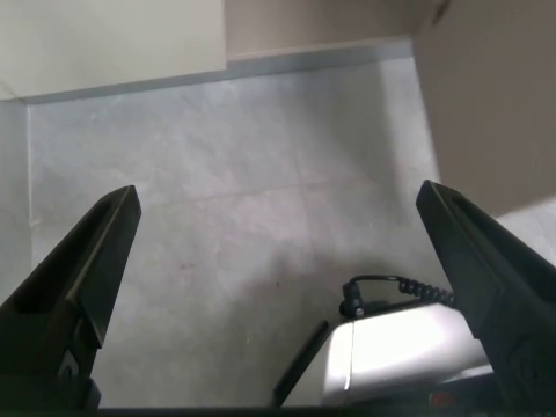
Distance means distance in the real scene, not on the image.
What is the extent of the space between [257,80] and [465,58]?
0.411 m

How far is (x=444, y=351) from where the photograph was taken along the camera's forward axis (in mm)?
503

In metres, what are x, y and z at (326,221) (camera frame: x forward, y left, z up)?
(0.781, -0.096, -0.027)

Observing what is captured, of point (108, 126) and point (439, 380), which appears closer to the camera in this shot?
point (439, 380)

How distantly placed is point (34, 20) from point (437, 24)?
0.643 m

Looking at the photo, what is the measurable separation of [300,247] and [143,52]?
45.8 cm

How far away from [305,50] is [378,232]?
1.271 ft

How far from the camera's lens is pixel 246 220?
2.510 ft

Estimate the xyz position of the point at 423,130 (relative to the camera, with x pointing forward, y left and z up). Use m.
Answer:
(0.849, -0.317, 0.172)

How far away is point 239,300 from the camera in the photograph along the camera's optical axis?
2.369ft

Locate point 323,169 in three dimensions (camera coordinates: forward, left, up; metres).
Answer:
(0.809, -0.095, 0.082)

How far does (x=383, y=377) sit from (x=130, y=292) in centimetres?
47.7

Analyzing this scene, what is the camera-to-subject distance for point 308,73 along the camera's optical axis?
0.856 m

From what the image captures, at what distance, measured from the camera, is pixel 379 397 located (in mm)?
481

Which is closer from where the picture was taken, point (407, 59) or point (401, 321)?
point (401, 321)

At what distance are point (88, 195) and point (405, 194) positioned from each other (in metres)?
0.660

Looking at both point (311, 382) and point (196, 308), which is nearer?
point (311, 382)

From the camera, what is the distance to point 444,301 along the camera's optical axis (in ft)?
1.658

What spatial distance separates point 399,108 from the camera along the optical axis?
2.811 feet

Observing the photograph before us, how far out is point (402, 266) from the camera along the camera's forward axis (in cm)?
77.5

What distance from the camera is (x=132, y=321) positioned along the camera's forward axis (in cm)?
69.2
